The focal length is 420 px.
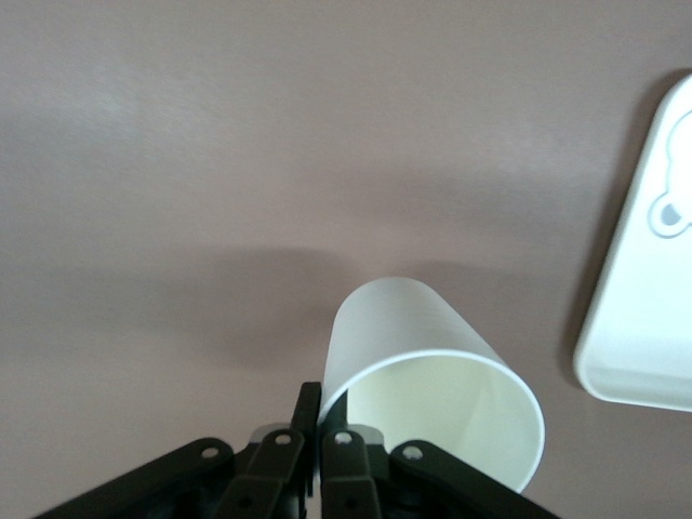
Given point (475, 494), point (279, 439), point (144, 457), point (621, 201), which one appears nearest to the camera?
point (475, 494)

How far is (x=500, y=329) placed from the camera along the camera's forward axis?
11.21 inches

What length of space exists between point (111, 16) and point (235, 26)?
65mm

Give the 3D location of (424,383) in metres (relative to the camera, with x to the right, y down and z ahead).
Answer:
(0.037, 0.059, 0.208)

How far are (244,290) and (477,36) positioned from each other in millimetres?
205

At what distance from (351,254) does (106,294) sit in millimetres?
155

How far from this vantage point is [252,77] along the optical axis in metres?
0.235

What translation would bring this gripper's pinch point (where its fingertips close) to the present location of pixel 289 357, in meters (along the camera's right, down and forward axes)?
(-0.030, 0.000, 0.114)

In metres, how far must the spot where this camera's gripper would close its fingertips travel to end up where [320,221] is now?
0.129

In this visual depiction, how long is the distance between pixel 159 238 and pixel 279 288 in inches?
3.09

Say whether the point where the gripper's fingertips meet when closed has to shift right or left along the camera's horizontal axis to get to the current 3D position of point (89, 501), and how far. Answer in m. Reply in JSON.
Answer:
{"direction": "left", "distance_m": 0.047}

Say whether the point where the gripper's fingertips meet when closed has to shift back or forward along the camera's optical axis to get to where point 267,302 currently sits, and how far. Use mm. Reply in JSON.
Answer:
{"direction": "forward", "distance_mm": 104}

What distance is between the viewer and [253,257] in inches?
10.26

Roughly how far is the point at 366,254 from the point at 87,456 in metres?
0.237

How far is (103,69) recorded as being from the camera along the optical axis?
0.229 metres

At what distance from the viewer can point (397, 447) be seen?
114 mm

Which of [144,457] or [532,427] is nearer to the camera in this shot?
[532,427]

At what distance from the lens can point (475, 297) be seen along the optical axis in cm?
27.8

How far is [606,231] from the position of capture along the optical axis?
0.897ft

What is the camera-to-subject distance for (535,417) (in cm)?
13.5

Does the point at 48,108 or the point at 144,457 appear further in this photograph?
the point at 144,457

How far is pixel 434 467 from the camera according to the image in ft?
0.341

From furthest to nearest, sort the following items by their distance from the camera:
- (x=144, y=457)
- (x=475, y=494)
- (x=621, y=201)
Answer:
(x=144, y=457) > (x=621, y=201) > (x=475, y=494)

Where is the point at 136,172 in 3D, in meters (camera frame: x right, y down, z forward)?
(-0.124, -0.054, 0.243)

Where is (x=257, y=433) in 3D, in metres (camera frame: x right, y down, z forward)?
(-0.028, 0.052, 0.129)

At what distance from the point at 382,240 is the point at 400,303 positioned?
9.9 centimetres
